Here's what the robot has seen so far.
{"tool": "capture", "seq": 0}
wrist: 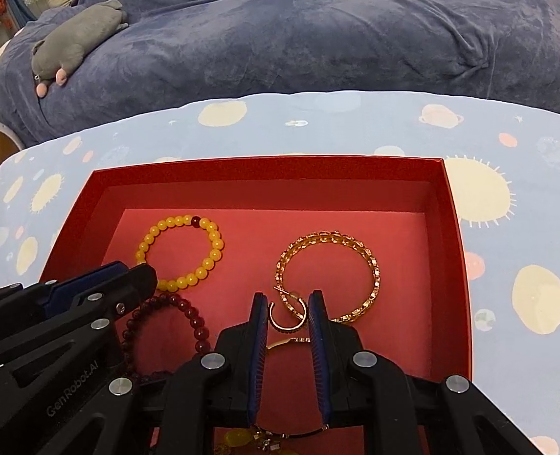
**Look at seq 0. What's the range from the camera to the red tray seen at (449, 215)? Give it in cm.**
12.8 centimetres.

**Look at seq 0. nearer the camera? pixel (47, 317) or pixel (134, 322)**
Pixel (47, 317).

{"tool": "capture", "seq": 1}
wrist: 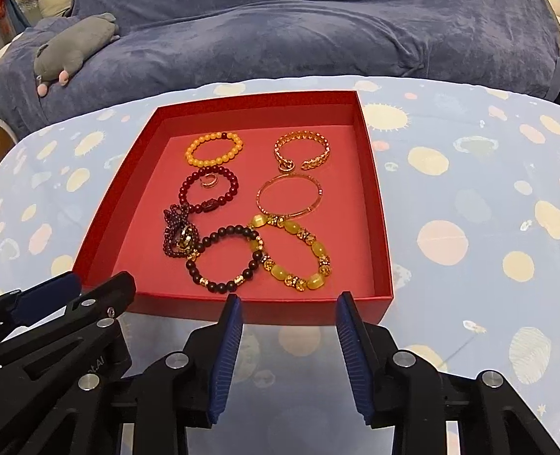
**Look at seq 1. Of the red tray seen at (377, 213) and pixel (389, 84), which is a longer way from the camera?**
Pixel (389, 84).

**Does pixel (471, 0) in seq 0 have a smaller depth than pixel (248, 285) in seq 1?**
No.

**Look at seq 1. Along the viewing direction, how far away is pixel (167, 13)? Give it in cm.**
101.8 centimetres.

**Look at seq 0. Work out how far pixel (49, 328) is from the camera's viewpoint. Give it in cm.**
7.4 centimetres.

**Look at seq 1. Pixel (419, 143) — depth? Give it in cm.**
31.2 centimetres.

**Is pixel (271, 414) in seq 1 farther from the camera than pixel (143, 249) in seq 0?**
No.

